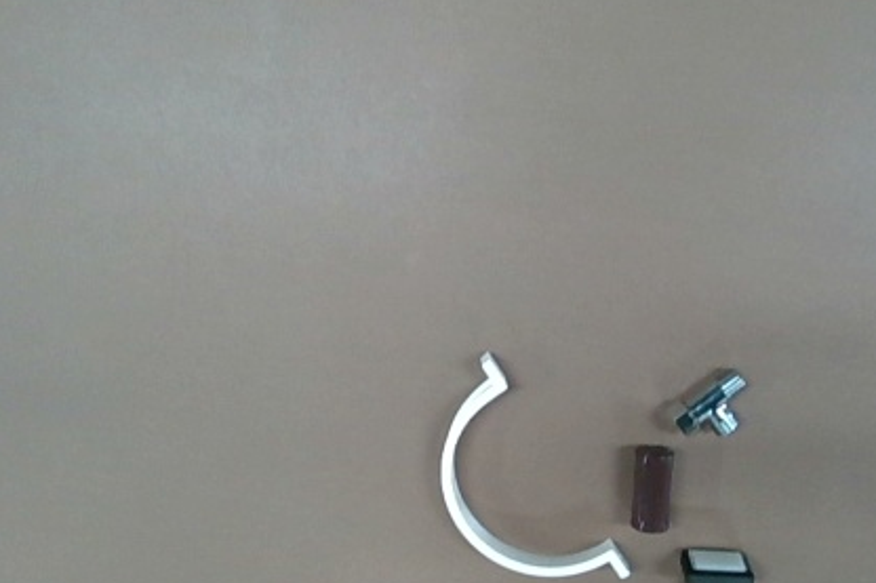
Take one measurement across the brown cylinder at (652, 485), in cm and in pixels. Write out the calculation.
Real span ~ 6.3 cm
Edges: (650, 531), (655, 447)
Apparent span = sqrt((655 - 650)**2 + (531 - 447)**2) = 84 px
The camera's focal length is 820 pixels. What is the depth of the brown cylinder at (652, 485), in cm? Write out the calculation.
Depth = focal length * real span / apparent span = 820 * 6.3 / 84 = 61.5 cm
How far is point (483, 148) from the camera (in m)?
0.588
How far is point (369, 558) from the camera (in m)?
0.647
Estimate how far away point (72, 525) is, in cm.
65.0
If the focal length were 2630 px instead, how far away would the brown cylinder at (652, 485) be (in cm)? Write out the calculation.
Depth = focal length * real span / apparent span = 2630 * 6.3 / 84 = 197.2 cm
